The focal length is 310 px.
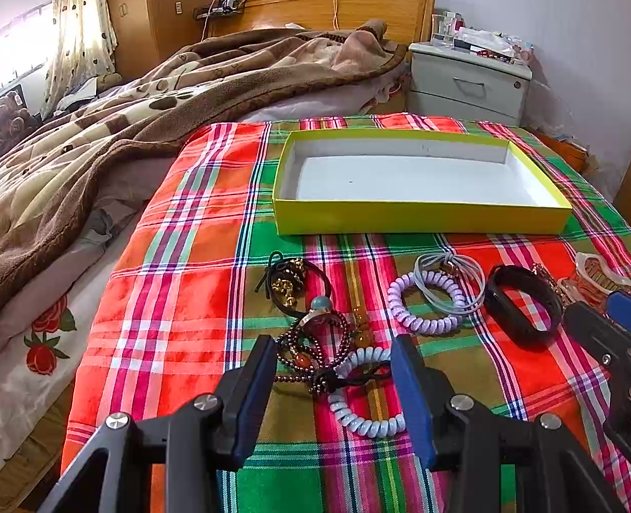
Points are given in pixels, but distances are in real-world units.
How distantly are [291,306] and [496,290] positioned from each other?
138 millimetres

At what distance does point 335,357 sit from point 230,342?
6.6cm

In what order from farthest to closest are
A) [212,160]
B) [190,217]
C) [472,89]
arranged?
1. [472,89]
2. [212,160]
3. [190,217]

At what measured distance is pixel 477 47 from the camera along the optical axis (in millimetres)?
803

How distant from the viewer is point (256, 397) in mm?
88

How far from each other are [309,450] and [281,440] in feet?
0.049

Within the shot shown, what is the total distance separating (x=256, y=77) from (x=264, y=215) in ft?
1.649

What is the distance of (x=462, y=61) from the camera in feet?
2.435

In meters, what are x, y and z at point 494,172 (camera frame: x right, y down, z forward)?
(0.215, -0.104, 0.322)

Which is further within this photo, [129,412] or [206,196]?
[206,196]

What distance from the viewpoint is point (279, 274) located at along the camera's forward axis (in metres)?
0.212

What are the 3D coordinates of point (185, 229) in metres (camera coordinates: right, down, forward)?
(-0.121, -0.025, 0.270)

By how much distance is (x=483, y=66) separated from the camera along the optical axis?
2.346 ft

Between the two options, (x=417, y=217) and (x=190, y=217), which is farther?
(x=190, y=217)

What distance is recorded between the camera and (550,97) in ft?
2.779

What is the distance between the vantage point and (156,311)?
20.1 cm

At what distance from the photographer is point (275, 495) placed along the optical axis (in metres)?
0.117

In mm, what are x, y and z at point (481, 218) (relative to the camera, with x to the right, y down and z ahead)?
(139, -33, 234)

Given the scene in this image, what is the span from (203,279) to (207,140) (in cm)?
28.0

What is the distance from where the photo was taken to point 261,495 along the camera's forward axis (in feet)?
0.382

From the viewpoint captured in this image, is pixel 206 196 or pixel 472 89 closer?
pixel 206 196

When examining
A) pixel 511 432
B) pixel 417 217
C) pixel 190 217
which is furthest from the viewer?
pixel 190 217

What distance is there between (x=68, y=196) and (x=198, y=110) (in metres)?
0.292
